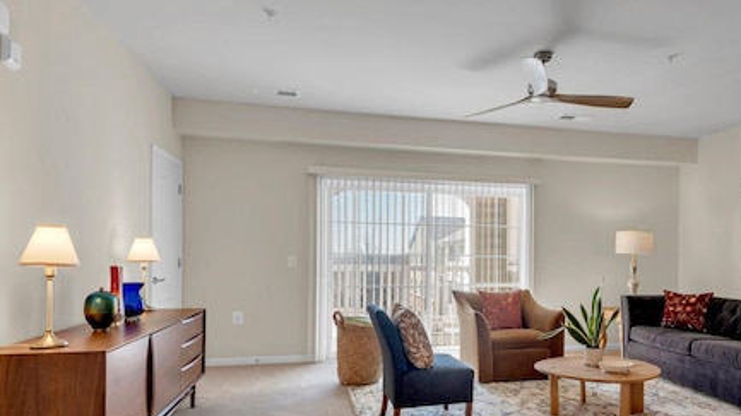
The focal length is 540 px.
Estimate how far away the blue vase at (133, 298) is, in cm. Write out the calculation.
Edge pixels: (132, 281), (133, 317)
True size ≈ 22.9 cm
Size in pixels = sqrt((133 - 132)^2 + (317 - 281)^2) = 36 px
Depth = focal length * true size / size in pixels = 540 * 22.9 / 36 = 343.5 cm
